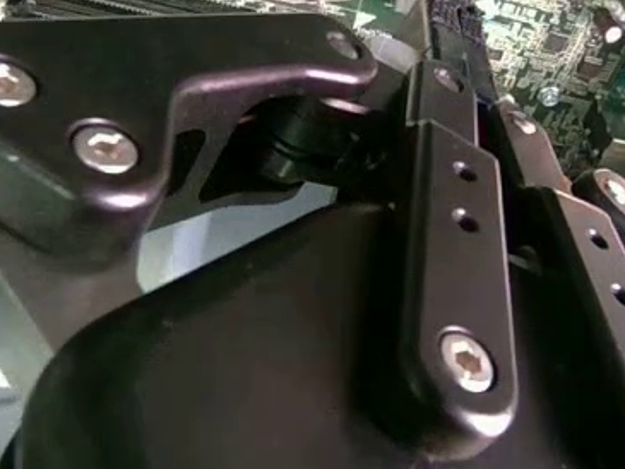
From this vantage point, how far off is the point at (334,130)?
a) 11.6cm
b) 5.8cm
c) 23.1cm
a

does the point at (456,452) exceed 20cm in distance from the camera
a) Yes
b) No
b

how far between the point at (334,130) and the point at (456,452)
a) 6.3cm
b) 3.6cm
a

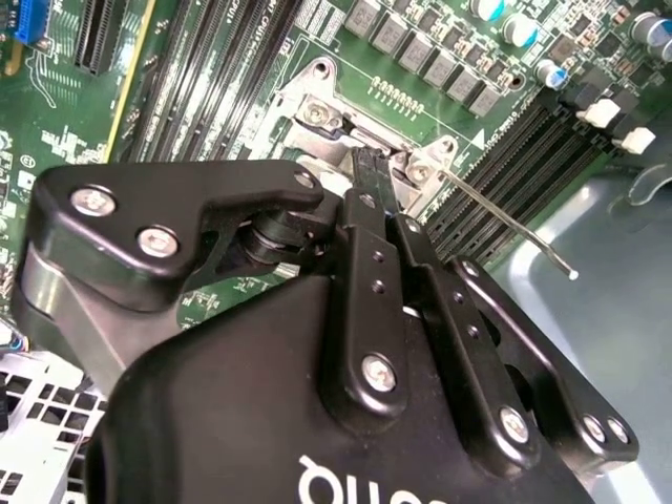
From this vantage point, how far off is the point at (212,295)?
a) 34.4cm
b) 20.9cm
b

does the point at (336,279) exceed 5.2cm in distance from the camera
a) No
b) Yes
b

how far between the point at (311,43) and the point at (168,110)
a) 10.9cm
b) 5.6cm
b

